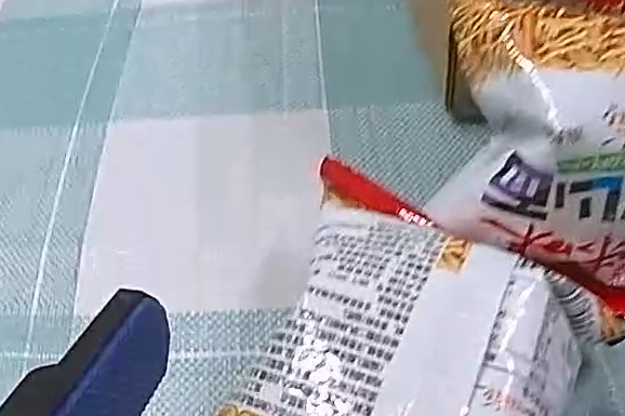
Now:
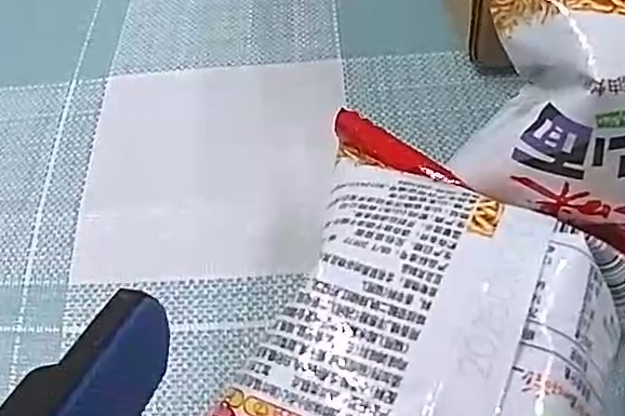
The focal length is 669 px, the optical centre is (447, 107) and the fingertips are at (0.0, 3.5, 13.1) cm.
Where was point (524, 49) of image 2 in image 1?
[493, 101]
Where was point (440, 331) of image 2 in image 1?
[411, 353]
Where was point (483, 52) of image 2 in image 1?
[458, 103]
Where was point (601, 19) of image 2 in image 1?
[561, 75]
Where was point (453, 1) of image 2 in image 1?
[432, 54]
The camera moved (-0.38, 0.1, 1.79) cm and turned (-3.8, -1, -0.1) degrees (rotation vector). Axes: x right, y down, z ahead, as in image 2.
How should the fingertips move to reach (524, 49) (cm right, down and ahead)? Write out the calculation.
Match in image 1: (493, 101)
Lens distortion: small
Corrected for the turn = (493, 101) rotated by (3.8, 1, 0.1) degrees = (505, 57)
Disparity in x = 505 − 524 = -19 px
Pixels from centre = 505 − 447 = 58 px
Depth = (focal length × move right − pixels from centre × move ahead) ÷ disparity = (669 × (-0.38) − 58 × 1.79) ÷ (-19) = (-254.22 − 103.82) ÷ (-19) = -358.04 ÷ (-19) = 18.8 cm
Right of the camera = (x − centre x) × depth ÷ focal length = (524 − 447) × 18.8 ÷ 669 = 2.2 cm
Down from the camera = (y − centre y) × depth ÷ focal length = (49 − 107) × 18.8 ÷ 669 = -1.6 cm
Offset = (right, down, depth) − fingertips = (2.2, -1.6, 18.8) − (0.0, 3.5, 13.1) = (2.2, -5.1, 5.7) cm
Would closing now pinch that exact spot? no
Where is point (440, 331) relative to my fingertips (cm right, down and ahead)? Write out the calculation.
Match in image 1: (411, 353)
Lens distortion: too large to triangulate
Depth by eye ≈ 13.3 cm
Right of the camera ≈ -0.2 cm
Down from the camera ≈ 4.6 cm
Offset = (right, down, depth) − fingertips = (-0.2, 4.6, 13.3) − (0.0, 3.5, 13.1) = (-0.2, 1.1, 0.2) cm
Would closing now pinch that exact spot? maybe
